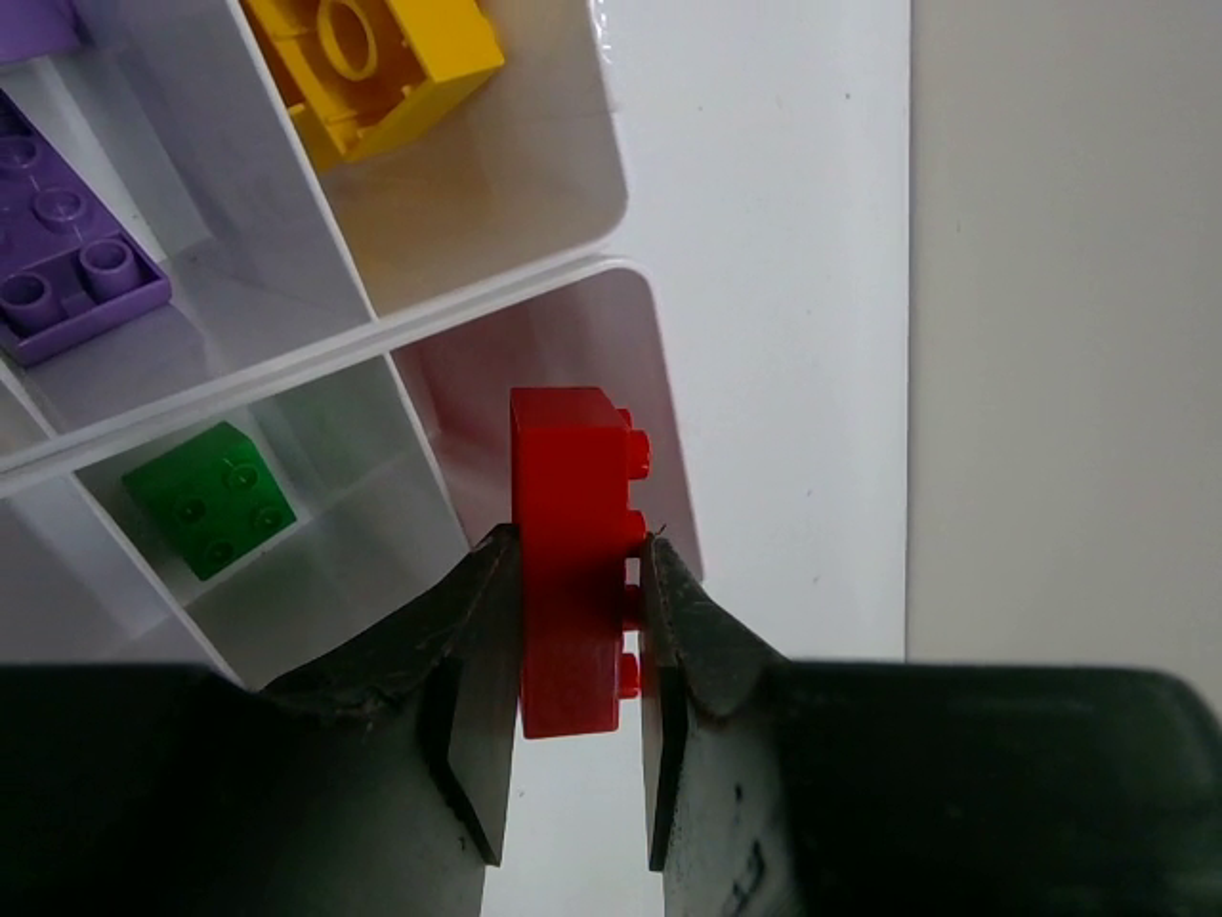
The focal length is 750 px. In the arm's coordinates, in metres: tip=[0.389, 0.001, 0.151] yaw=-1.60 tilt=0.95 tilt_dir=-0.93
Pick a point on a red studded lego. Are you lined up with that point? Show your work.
Red studded lego: pixel (569, 480)
Where the gripper would land if lowered vertically: (580, 549)
Error right in the picture ≈ -0.008 m
Error up in the picture ≈ 0.019 m
Picture right, in the arm's axes = (cos(yaw), sin(yaw)) = (cos(-1.60), sin(-1.60)) = (-0.029, -1.000)
Picture up, in the arm's axes = (-sin(yaw), cos(yaw)) = (1.000, -0.029)
Move = error right × picture right + error up × picture up = -0.008 × (-0.029, -1.000) + 0.019 × (1.000, -0.029) = (0.019, 0.007) m
New position = tip + move = (0.389, 0.001) + (0.019, 0.007) = (0.408, 0.008) m
Length of the move = √(0.019² + 0.007²) = 0.02025 m
Lined up (within 0.02 m)? 0.02025 ≥ 0.02, so no
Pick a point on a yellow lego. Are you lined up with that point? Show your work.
Yellow lego: pixel (373, 58)
Where the gripper would land if lowered vertically: (580, 549)
Error right in the picture ≈ -0.018 m
Error up in the picture ≈ 0.089 m
Picture right, in the arm's axes = (cos(yaw), sin(yaw)) = (cos(-1.60), sin(-1.60)) = (-0.029, -1.000)
Picture up, in the arm's axes = (-sin(yaw), cos(yaw)) = (1.000, -0.029)
Move = error right × picture right + error up × picture up = -0.018 × (-0.029, -1.000) + 0.089 × (1.000, -0.029) = (0.090, 0.015) m
New position = tip + move = (0.389, 0.001) + (0.090, 0.015) = (0.479, 0.016) m
Length of the move = √(0.090² + 0.015²) = 0.091 m
Lined up (within 0.02 m)? 0.091 ≥ 0.02, so no
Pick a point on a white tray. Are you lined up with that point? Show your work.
White tray: pixel (497, 297)
Where the gripper would land if lowered vertically: (580, 549)
Error right in the picture ≈ -0.008 m
Error up in the picture ≈ 0.050 m
Picture right, in the arm's axes = (cos(yaw), sin(yaw)) = (cos(-1.60), sin(-1.60)) = (-0.029, -1.000)
Picture up, in the arm's axes = (-sin(yaw), cos(yaw)) = (1.000, -0.029)
Move = error right × picture right + error up × picture up = -0.008 × (-0.029, -1.000) + 0.050 × (1.000, -0.029) = (0.050, 0.007) m
New position = tip + move = (0.389, 0.001) + (0.050, 0.007) = (0.439, 0.008) m
Length of the move = √(0.050² + 0.007²) = 0.050 m
Lined up (within 0.02 m)? 0.050 ≥ 0.02, so no
